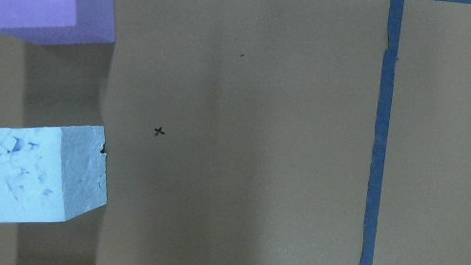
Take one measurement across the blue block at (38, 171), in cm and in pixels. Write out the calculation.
Real size ≈ 5.9 cm
Edges: (38, 128), (40, 221)
Size in the image = sqrt((40 - 38)^2 + (221 - 128)^2) = 93 px
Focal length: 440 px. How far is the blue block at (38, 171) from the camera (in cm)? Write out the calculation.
Depth = focal length * real size / size in the image = 440 * 5.9 / 93 = 27.9 cm
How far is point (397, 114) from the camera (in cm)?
32.8
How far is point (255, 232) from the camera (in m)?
0.333
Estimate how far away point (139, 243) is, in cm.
33.6
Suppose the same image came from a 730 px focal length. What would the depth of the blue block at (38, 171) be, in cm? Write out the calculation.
Depth = focal length * real size / size in the image = 730 * 5.9 / 93 = 46.3 cm
